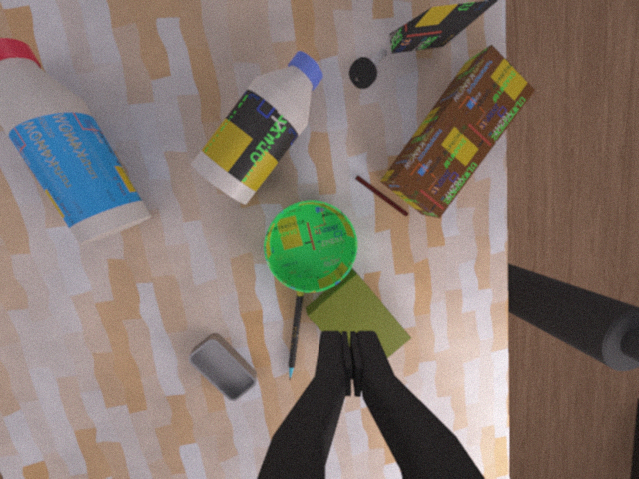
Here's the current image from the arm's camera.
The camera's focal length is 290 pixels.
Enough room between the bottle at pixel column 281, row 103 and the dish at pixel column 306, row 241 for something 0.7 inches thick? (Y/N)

Y

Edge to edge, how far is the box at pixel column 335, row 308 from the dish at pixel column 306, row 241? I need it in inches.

0.3

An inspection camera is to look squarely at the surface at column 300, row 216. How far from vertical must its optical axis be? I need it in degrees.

0

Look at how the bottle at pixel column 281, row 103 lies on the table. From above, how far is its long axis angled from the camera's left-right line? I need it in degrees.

51

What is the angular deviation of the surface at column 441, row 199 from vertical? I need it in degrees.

90

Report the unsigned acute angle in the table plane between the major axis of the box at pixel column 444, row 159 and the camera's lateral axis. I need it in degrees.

54

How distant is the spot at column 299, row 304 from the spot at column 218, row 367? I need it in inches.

4.6

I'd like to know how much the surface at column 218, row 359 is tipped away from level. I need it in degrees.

0

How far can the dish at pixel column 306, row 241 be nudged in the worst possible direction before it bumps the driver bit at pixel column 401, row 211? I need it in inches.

1.6

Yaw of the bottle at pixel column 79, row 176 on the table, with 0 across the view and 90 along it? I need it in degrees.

66

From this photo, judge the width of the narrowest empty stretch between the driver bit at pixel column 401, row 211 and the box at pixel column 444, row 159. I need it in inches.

0.3

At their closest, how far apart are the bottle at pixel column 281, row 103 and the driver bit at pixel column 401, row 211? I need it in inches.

2.9

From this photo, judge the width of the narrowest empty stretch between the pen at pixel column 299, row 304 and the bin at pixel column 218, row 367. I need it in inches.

1.4

